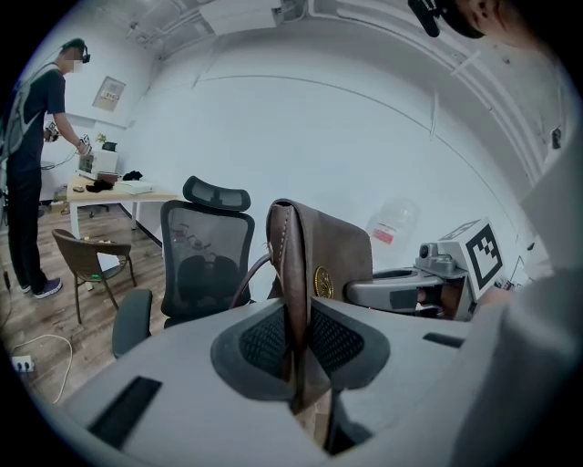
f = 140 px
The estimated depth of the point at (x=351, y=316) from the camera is 2.7 in.
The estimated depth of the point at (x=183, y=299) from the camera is 20.1 in.
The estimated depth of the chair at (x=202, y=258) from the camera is 23.9 in.
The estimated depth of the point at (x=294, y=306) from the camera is 3.9 in.
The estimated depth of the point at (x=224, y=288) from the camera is 26.1 in.
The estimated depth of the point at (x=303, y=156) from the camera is 37.0 in.
